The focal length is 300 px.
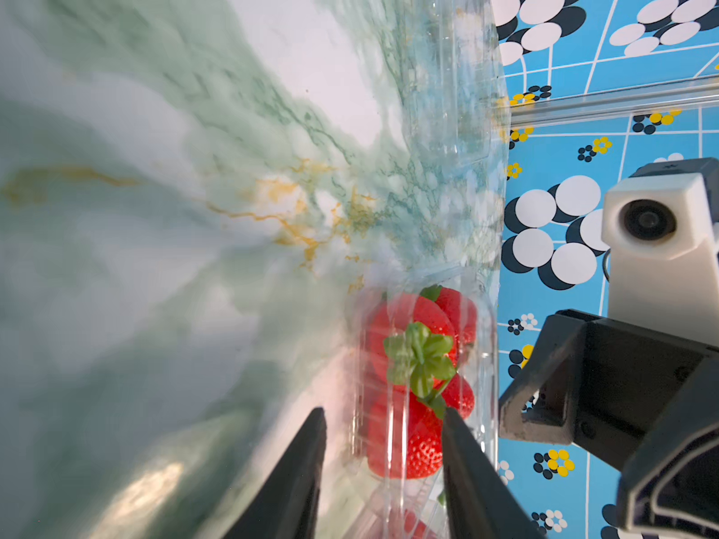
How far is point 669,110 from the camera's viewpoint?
0.511 meters

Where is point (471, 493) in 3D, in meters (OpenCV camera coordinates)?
(0.024, 0.045, 0.066)

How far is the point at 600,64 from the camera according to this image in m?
0.479

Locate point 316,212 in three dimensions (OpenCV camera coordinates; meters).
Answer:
(-0.015, -0.020, 0.110)

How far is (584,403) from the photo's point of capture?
17.1cm

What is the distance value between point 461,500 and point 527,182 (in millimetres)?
702

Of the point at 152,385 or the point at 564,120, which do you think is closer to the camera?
the point at 152,385

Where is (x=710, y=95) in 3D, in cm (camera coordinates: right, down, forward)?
(60.9, -28.2, 46.8)

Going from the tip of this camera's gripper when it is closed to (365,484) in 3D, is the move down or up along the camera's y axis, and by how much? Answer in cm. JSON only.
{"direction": "down", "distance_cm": 5.4}

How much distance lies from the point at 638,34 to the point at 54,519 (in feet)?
2.275

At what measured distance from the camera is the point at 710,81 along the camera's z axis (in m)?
0.461

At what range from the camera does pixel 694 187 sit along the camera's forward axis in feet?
0.373

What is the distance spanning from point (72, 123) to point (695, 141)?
818 millimetres

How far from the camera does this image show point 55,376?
0.190 ft

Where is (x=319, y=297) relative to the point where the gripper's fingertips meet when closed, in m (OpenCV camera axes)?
(-0.021, -0.036, 0.018)

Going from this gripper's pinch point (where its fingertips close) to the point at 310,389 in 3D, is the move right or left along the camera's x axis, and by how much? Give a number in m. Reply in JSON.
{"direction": "left", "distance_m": 0.024}

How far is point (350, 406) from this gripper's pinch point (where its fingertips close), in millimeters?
47

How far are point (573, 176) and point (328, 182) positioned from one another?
680 mm

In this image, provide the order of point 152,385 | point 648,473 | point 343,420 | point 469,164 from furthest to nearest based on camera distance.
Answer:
point 469,164, point 343,420, point 648,473, point 152,385

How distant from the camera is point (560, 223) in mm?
605

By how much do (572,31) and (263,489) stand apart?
624 mm

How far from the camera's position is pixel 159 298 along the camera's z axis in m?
0.071

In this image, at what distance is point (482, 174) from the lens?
1.215 ft

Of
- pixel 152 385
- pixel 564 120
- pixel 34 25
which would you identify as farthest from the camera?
pixel 564 120

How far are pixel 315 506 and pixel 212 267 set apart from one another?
6.9cm

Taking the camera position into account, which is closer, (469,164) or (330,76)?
(330,76)
